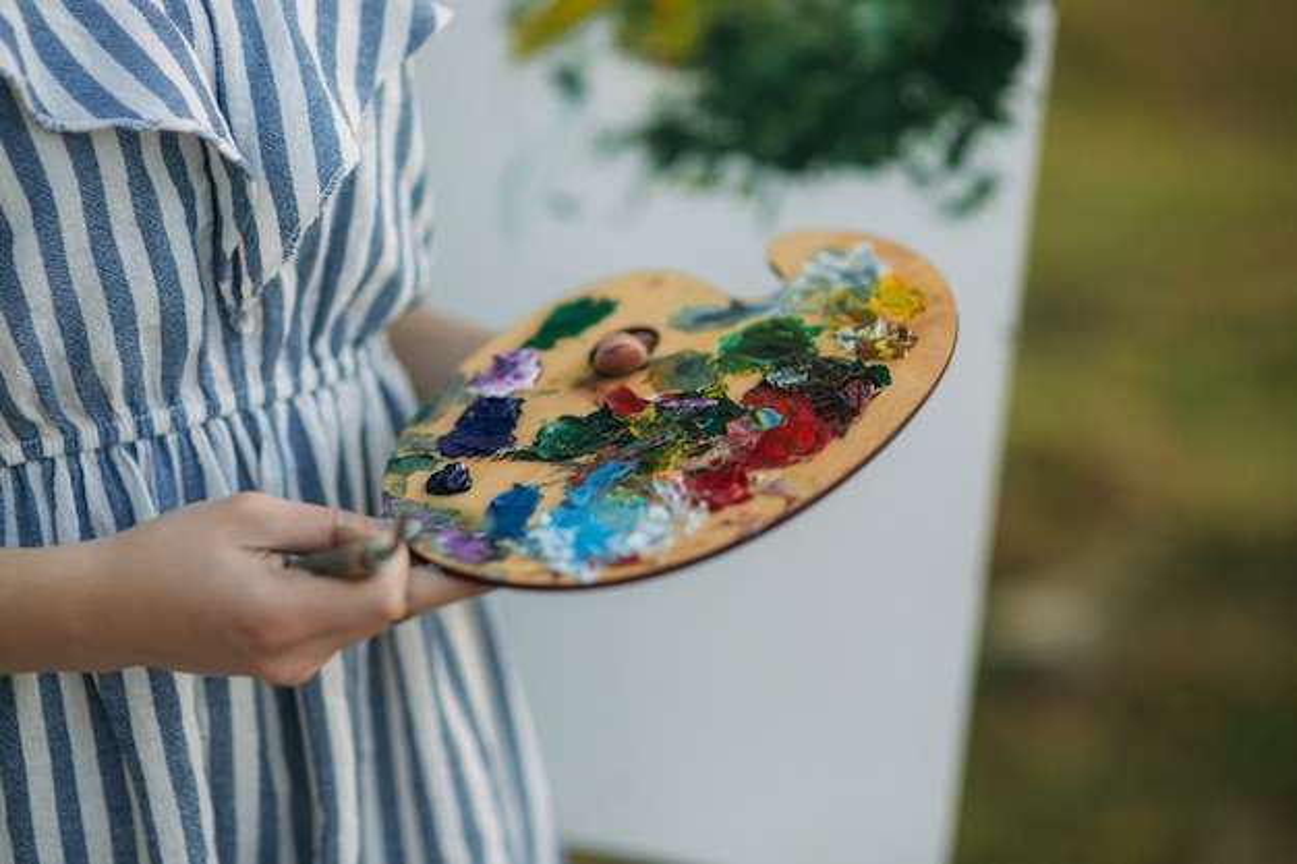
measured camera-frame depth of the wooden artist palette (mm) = 864
